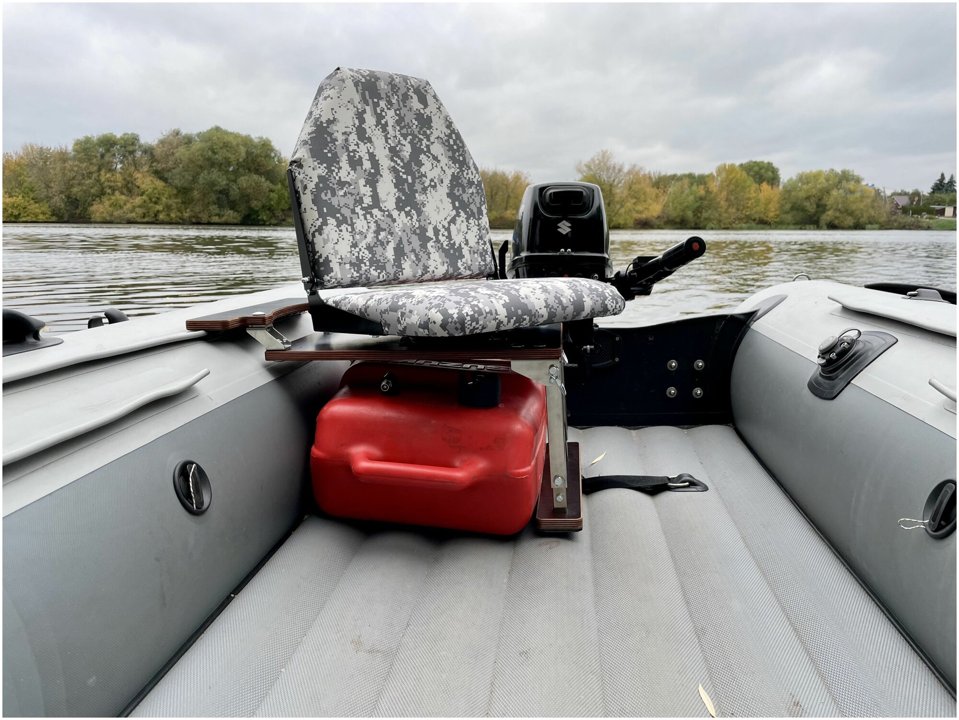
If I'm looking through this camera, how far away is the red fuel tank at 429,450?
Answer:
0.98 metres.
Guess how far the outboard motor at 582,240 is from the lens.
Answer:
1.55 metres.
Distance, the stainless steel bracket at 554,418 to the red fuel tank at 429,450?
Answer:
0.18 metres.
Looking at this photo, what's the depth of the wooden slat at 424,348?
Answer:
0.98 metres.
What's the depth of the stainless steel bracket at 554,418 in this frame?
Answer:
0.96 metres.
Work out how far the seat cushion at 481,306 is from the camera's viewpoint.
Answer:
0.84 metres.
